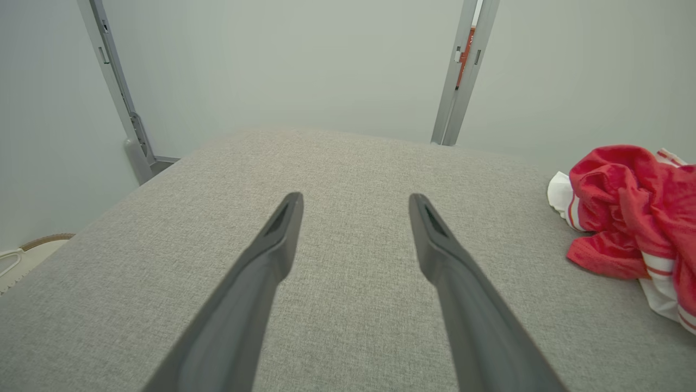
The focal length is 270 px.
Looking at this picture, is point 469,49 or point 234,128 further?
point 234,128

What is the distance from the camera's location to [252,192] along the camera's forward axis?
12.35 inches

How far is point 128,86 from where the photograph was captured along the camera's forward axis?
2.708ft

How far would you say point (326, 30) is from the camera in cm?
67.4

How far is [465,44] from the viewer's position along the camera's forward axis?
0.65m

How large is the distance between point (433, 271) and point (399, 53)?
71.7cm

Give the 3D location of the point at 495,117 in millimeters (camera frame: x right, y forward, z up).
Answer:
(416, 733, 196)

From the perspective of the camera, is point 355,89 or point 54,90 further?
point 355,89

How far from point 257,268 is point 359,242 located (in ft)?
0.63

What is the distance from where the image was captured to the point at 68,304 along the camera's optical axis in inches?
7.53

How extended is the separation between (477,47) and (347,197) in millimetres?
593

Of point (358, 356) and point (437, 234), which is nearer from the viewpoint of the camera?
point (437, 234)

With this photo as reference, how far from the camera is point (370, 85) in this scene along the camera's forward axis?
0.73m

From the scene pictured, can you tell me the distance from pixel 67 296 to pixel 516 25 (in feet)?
2.91

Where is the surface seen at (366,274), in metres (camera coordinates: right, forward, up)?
(0.017, 0.228, -0.074)

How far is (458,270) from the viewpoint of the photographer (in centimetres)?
7.0

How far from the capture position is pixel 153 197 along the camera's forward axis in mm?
309

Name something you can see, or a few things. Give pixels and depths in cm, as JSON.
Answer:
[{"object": "garment", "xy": [625, 201], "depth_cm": 22.5}]
